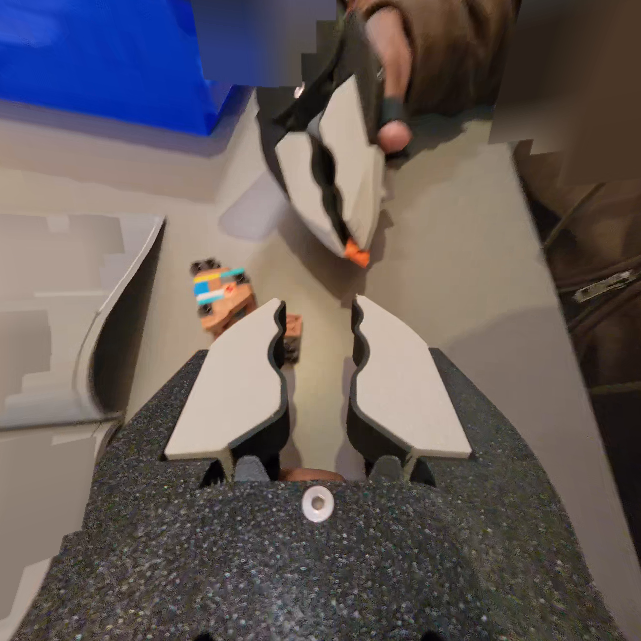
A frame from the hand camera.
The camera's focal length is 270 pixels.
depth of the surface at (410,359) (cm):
8.8
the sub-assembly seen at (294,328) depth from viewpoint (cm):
19.2
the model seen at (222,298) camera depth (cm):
16.9
